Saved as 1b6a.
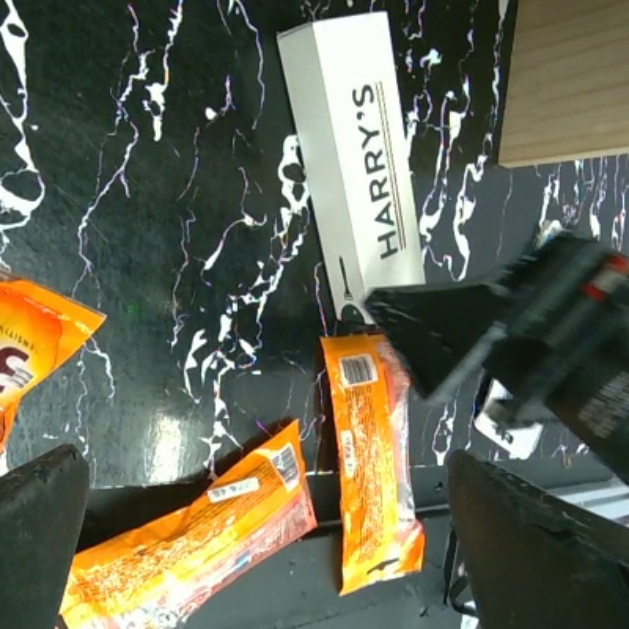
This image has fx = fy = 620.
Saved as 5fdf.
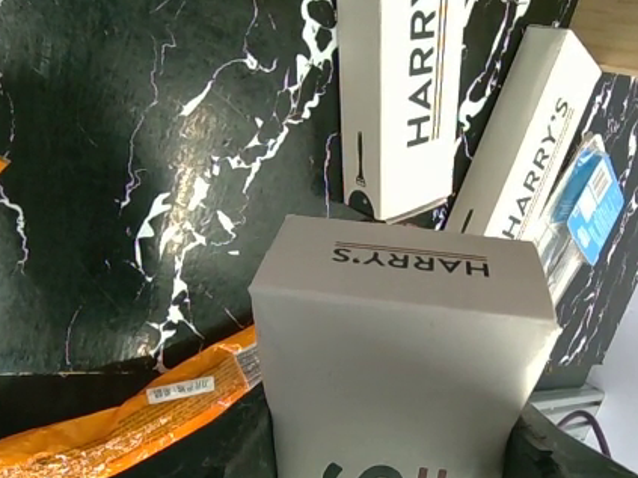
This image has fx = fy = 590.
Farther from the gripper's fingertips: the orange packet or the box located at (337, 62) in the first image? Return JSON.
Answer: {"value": "box"}
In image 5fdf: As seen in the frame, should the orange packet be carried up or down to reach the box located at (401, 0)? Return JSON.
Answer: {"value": "up"}
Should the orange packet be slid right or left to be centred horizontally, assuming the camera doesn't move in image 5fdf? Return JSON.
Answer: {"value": "right"}
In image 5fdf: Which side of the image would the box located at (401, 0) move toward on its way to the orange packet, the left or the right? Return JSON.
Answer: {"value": "left"}
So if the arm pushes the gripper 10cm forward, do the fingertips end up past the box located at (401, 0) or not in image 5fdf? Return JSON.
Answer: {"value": false}
